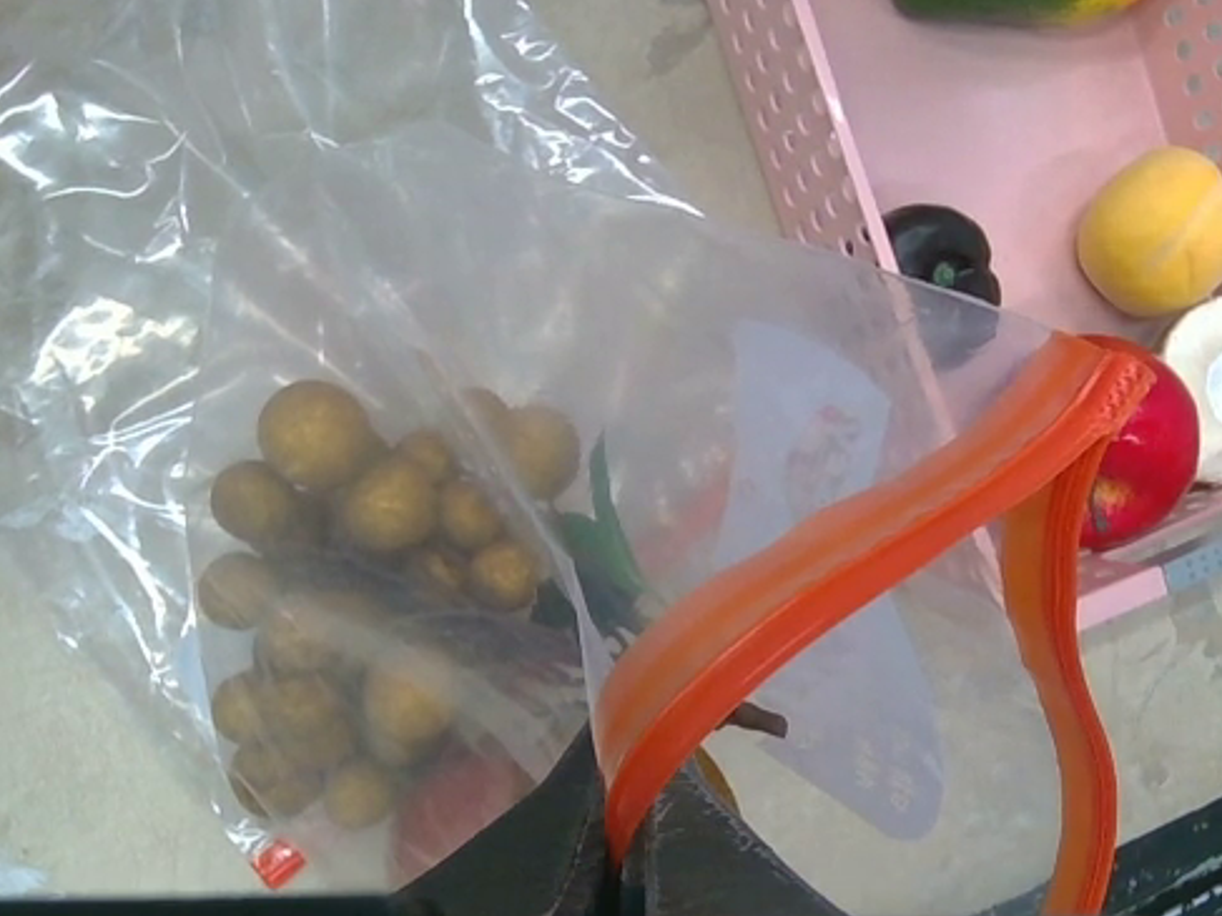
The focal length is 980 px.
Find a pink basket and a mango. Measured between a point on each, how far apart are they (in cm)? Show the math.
Pink basket: pixel (879, 109), depth ≈ 39.2 cm
Mango: pixel (1163, 234), depth ≈ 37.3 cm
Offset across the image ≈ 12.0 cm
Depth offset = 39.2 - 37.3 = 1.9 cm
Total distance = √(offset across the image² + depth offset²) = √(12.0² + 1.9²) = 12.1 cm
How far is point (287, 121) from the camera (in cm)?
33.8
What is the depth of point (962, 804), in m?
0.405
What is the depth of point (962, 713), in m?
0.405
